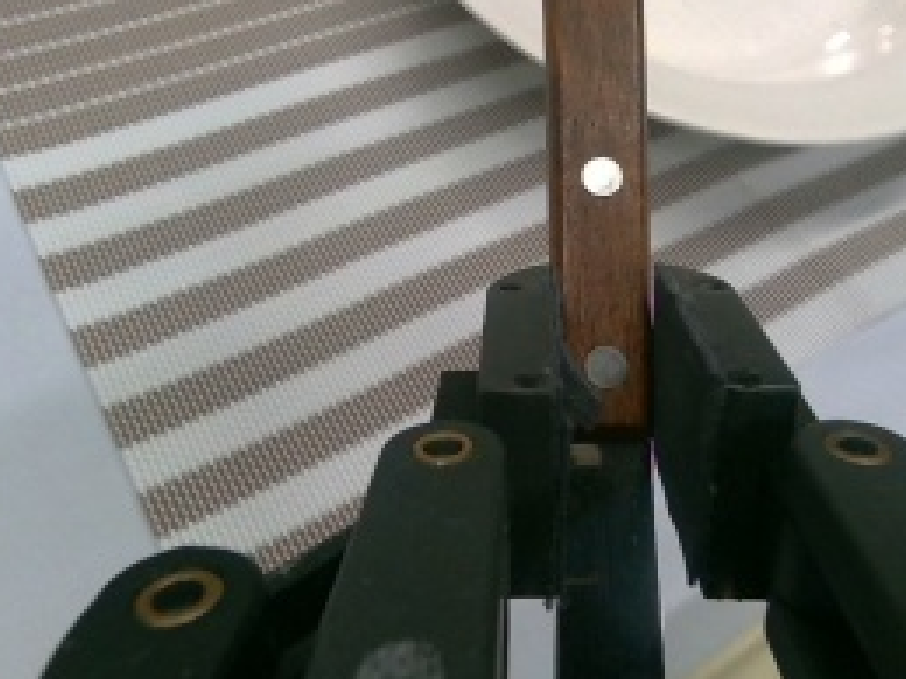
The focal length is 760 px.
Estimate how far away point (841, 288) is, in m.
0.226
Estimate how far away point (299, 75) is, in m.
0.232
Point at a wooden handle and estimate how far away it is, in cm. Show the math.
Location: (617, 330)
Opposite edges: (552, 169), (646, 166)
Apparent size = √((646 − 552)² + (169 − 166)²) = 94 px
True size ≈ 1.3 cm
Depth = focal length × true size ÷ apparent size = 760 × 1.3 ÷ 94 = 10.5 cm
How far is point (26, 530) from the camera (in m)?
0.162
